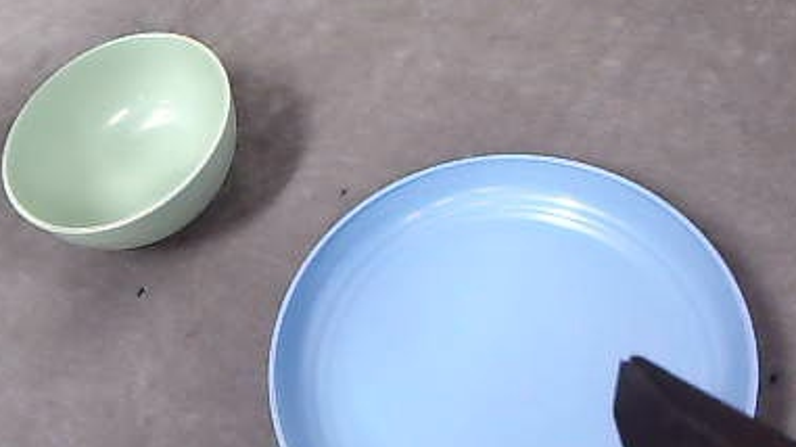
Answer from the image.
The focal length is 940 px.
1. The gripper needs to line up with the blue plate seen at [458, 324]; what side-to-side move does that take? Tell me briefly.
Around 3.4 inches to the right.
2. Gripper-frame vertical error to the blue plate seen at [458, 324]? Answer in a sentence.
It's 6.0 inches down.
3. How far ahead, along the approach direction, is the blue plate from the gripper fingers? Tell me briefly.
10.6 inches.
